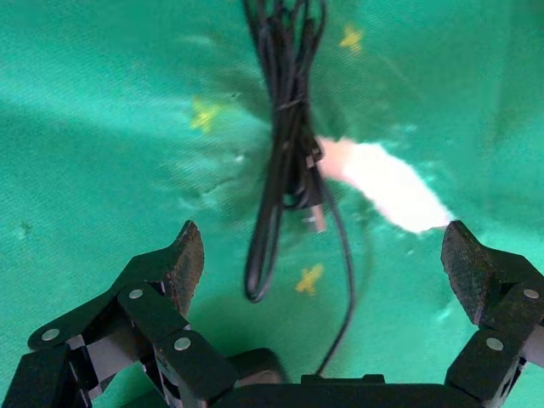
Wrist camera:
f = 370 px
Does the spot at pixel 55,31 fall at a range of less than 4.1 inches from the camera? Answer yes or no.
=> no
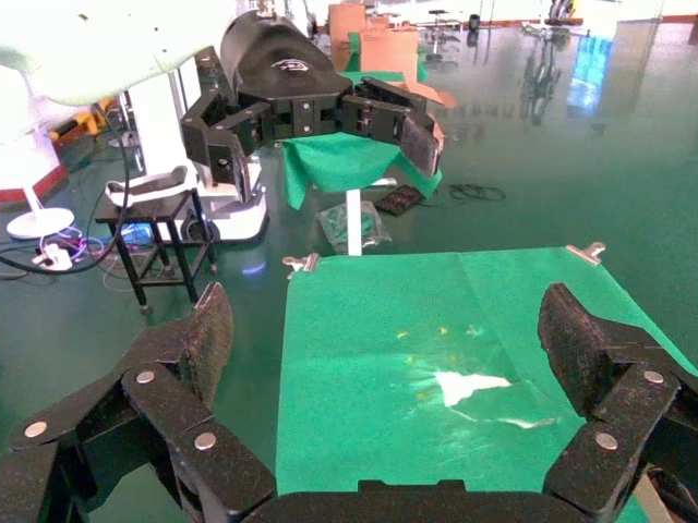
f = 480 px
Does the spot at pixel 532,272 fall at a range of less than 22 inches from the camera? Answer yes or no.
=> no
